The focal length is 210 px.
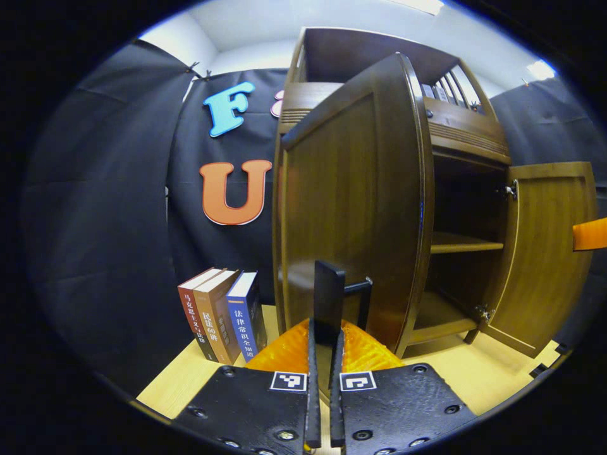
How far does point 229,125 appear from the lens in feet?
2.444

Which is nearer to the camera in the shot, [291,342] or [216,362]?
[291,342]

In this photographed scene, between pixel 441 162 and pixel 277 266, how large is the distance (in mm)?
421

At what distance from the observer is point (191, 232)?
2.565 ft

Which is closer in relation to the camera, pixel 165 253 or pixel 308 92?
pixel 308 92

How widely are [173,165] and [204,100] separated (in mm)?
403

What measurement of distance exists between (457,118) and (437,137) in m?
0.102

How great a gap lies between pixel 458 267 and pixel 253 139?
0.954 metres

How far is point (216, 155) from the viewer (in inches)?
29.96

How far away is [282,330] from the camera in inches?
14.59

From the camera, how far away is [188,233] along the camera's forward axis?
2.593 ft

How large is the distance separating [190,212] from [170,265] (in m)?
0.271

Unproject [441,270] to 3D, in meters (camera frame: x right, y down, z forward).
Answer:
(0.526, 0.192, 0.633)

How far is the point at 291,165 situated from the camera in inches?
11.84

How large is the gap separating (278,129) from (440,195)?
2.122 feet

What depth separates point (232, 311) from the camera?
13.77 inches

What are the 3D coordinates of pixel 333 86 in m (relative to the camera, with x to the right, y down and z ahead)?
(0.048, -0.312, 0.299)

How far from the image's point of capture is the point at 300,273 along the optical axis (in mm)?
282

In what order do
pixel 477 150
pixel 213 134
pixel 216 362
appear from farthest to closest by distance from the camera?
pixel 213 134 → pixel 216 362 → pixel 477 150

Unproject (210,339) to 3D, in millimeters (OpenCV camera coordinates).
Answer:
(-220, 283, 360)

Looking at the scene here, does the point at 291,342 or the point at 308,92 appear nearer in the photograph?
the point at 291,342

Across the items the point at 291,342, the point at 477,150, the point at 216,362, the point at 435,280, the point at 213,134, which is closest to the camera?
the point at 291,342

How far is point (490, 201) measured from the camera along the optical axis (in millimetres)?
356
